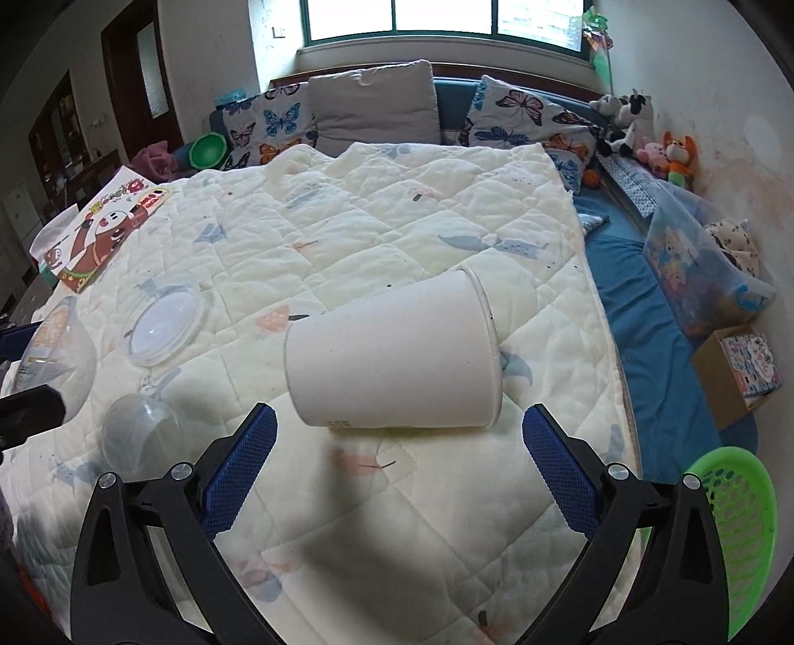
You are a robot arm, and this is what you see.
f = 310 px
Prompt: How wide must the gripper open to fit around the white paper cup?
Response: roughly 5.8 cm

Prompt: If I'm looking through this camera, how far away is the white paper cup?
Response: Roughly 11.4 cm.

